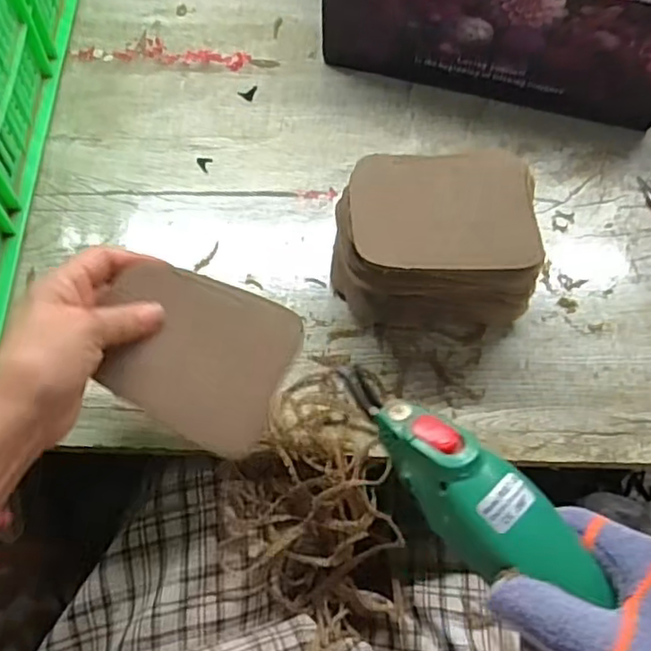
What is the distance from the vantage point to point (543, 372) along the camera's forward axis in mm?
466

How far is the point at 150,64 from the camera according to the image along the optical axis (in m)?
0.598

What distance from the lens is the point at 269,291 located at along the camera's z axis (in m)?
0.490

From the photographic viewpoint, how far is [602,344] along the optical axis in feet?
1.574

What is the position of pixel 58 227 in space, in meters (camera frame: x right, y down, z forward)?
(-0.217, -0.079, 0.510)

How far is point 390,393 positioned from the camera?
1.490 feet

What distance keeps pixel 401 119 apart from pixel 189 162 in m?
0.195

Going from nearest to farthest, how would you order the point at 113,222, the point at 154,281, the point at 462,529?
the point at 462,529 → the point at 154,281 → the point at 113,222

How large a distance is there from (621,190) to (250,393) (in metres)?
0.377

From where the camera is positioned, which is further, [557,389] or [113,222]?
[113,222]

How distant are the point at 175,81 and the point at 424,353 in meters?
0.345

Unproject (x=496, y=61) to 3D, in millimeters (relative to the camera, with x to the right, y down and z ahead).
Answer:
(149, -231, 554)

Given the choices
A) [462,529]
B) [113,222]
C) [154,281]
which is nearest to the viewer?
[462,529]

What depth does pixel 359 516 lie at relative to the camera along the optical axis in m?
0.438

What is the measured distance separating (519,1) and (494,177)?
0.164 metres

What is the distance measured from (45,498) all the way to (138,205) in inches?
23.87

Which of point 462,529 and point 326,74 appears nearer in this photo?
point 462,529

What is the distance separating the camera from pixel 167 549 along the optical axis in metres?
0.420

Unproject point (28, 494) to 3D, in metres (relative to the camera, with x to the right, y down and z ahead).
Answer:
(-0.430, 0.245, 0.914)

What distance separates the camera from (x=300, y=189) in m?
0.533

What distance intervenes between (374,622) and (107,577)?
19.7 centimetres

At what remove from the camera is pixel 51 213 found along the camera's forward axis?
1.699 feet

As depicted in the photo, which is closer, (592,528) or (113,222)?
(592,528)
